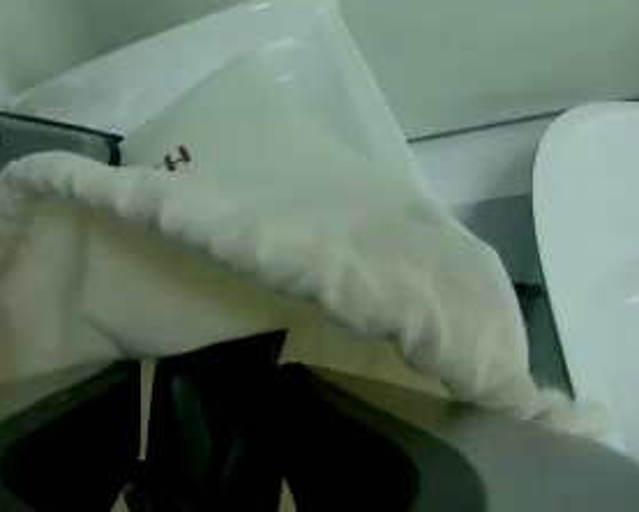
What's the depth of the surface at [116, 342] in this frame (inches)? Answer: It's about 3.4 inches away.
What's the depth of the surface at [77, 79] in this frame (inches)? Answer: It's about 14.3 inches away.
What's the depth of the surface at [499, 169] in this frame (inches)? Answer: It's about 25.4 inches away.
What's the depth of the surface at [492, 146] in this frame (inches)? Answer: It's about 26.4 inches away.
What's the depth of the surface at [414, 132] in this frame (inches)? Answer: It's about 27.1 inches away.
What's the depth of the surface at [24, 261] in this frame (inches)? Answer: It's about 3.1 inches away.
